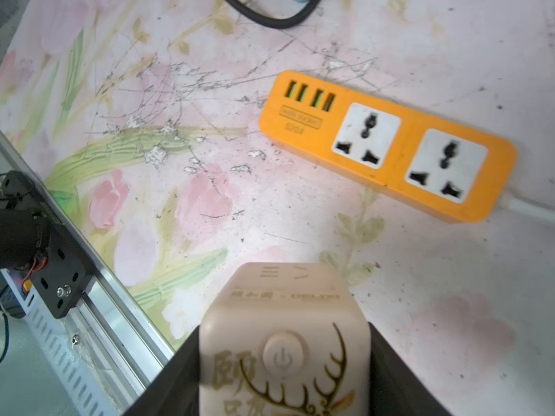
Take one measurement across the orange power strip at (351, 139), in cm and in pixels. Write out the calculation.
Real size ≈ 15.8 cm
Edges: (263, 111), (502, 188)
Apparent size = √((502 − 263)² + (188 − 111)²) = 251 px
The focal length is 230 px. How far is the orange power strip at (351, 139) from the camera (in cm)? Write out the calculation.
Distance from the camera = focal length × real size ÷ apparent size = 230 × 15.8 ÷ 251 = 14.5 cm
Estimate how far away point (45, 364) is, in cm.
26.6
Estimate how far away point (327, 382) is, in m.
0.072
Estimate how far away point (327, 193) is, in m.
0.191
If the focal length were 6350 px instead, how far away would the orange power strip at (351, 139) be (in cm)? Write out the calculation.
Distance from the camera = focal length × real size ÷ apparent size = 6350 × 15.8 ÷ 251 = 399.7 cm
